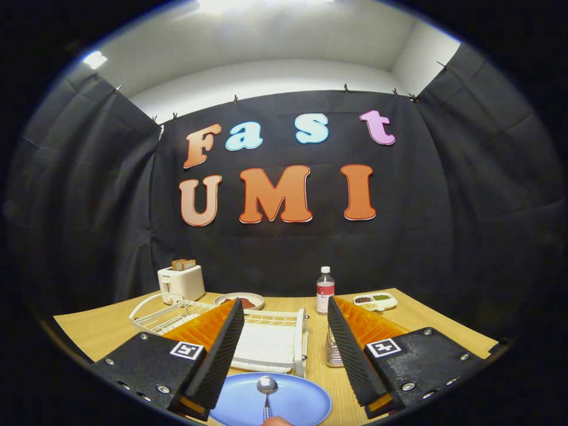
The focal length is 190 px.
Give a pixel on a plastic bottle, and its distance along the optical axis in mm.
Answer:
(325, 290), 545 mm

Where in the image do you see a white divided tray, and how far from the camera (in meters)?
[375, 300], 0.568 meters

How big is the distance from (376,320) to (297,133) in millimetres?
1055

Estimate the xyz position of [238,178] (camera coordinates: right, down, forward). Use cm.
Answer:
(-23.1, -20.1, 96.3)

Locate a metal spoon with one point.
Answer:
[267, 389]

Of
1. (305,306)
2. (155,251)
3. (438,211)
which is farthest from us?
(155,251)

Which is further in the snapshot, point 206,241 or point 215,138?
point 215,138

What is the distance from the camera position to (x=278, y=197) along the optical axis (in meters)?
0.908

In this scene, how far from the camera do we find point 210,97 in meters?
1.167

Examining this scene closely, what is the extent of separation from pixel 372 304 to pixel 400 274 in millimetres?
338

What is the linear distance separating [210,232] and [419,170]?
1162 mm

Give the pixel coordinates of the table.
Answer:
[94,331]

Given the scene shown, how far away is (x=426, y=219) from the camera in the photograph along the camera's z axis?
778 millimetres

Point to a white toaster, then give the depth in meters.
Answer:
(181, 281), 0.580 meters

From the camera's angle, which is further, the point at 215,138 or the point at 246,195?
the point at 215,138

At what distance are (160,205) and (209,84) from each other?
1.247m

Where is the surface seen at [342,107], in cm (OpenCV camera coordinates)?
(35.1, -73.4, 97.5)

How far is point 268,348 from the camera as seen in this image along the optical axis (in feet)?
1.110

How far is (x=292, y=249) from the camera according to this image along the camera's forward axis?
85.9 cm

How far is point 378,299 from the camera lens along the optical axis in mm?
575

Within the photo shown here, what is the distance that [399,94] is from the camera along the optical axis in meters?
0.970

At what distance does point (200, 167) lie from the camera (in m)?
1.020

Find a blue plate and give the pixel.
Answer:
[290,403]
